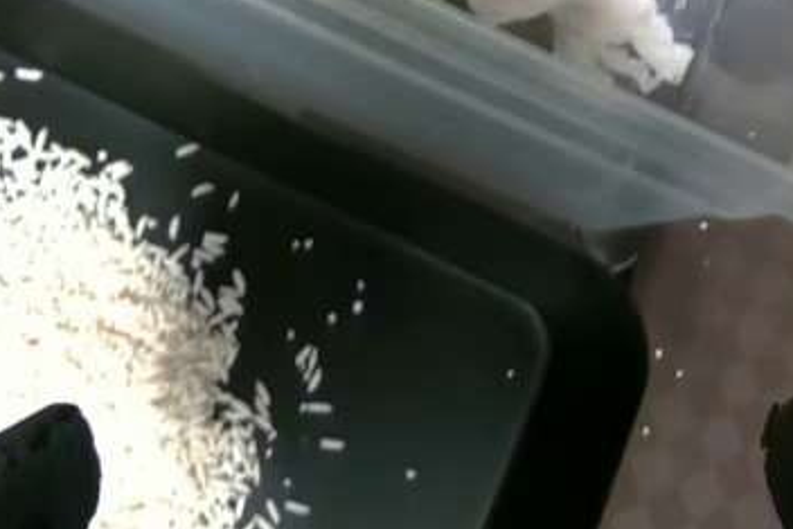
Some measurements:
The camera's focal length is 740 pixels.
fingertip plane to the black tray near [489, 302] = 4 inches
required lateral move for the black tray near [489, 302] = Right
